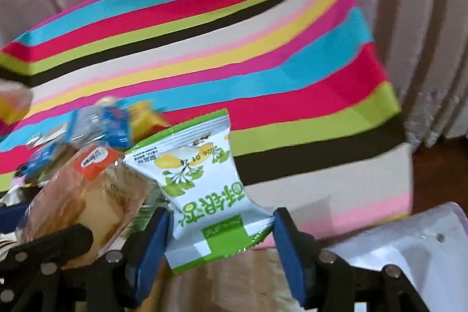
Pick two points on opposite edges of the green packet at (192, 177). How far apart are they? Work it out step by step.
Actual span ≈ 7.0 cm
Opposite edges: (171, 127), (227, 256)
Span in the image = √((227 - 171)² + (256 - 127)²) = 141 px
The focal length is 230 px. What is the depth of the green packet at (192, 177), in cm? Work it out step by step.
Distance = focal length × actual span / span in the image = 230 × 7.0 / 141 = 11.4 cm
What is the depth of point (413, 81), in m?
0.62
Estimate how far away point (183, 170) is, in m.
0.11
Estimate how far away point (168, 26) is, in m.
0.51
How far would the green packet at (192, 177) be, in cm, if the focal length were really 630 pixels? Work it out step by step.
Distance = focal length × actual span / span in the image = 630 × 7.0 / 141 = 31.3 cm
